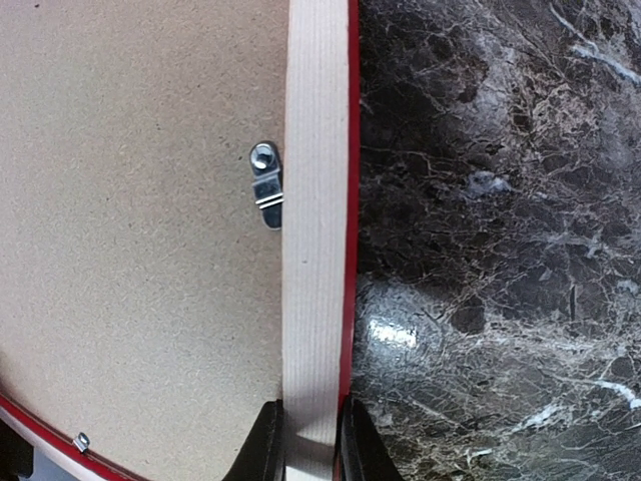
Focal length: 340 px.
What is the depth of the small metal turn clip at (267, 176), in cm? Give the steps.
Actual size: about 3.1 cm
Edge pixels: (263, 141), (273, 230)
Apparent size = sqrt((273 - 263)^2 + (230 - 141)^2) = 90 px
Depth = focal length * actual size / apparent size = 340 * 3.1 / 90 = 11.7 cm
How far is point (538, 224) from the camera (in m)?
0.114
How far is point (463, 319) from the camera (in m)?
0.131
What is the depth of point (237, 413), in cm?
14.7
